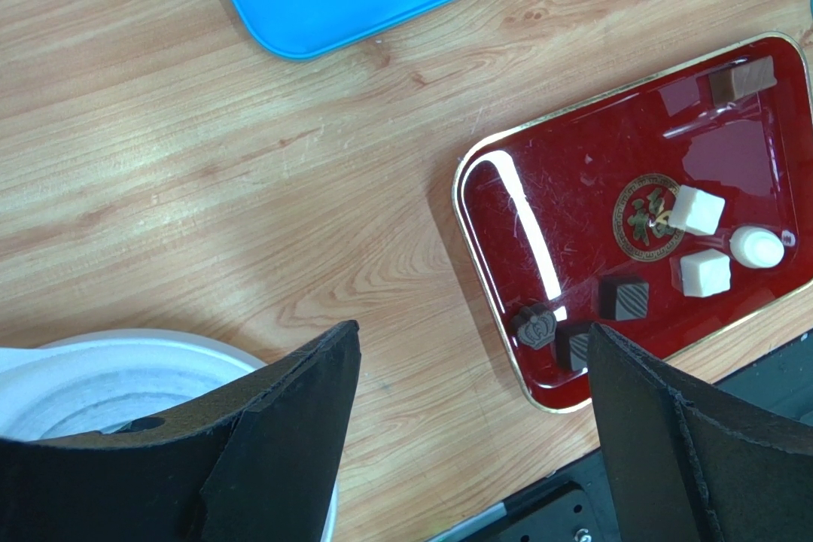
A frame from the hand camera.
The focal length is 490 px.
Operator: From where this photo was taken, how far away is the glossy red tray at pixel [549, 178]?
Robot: The depth is 28.2 centimeters.
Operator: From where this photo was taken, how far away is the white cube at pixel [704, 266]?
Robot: The depth is 30.7 centimeters.
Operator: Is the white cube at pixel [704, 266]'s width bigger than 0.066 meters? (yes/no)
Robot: no
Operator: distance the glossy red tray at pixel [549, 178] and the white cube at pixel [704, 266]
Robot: roughly 11.6 centimeters
